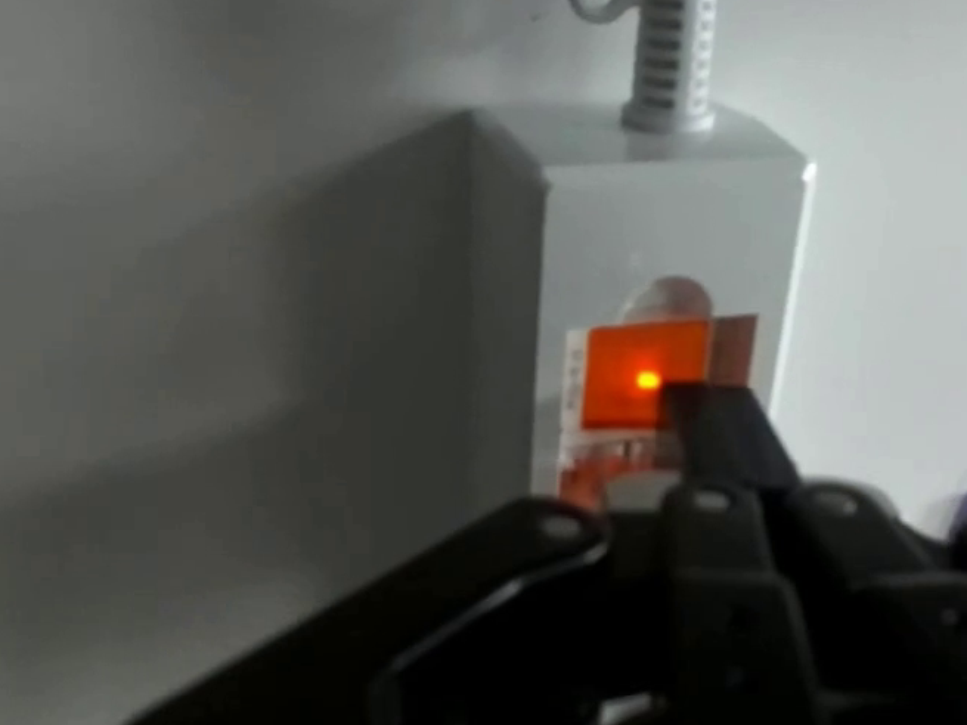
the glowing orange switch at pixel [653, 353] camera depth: 18.3 centimetres.
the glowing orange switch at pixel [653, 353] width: 2.2 centimetres.
